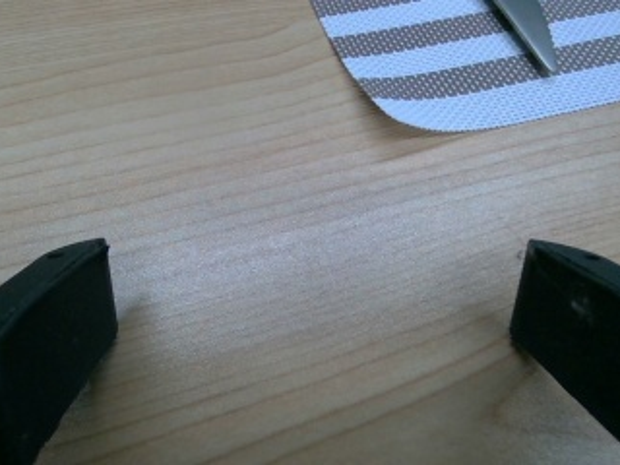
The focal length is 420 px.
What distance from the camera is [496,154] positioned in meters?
0.126

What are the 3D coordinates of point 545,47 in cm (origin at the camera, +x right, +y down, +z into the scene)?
(7.4, -5.9, 14.0)

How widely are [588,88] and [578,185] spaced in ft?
0.126

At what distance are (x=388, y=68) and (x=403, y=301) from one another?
76 millimetres

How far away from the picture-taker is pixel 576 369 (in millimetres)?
70

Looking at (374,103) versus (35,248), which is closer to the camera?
(35,248)

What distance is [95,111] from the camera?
12.2 cm

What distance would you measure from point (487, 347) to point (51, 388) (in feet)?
0.294

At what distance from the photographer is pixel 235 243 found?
106mm

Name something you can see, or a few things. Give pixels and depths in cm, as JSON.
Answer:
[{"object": "silver table knife", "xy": [527, 30], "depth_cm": 14.3}, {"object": "placemat", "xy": [458, 92], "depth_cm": 13.4}]

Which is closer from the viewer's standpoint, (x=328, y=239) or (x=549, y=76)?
(x=328, y=239)

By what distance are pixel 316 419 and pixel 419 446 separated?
22 mm

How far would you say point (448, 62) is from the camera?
0.139m

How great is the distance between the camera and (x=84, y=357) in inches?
2.88

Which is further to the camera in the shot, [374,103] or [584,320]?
[374,103]

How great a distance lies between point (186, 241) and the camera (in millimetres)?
105

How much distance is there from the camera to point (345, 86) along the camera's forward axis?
0.133 meters

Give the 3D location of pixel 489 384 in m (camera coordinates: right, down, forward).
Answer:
(0.039, 0.034, 0.096)
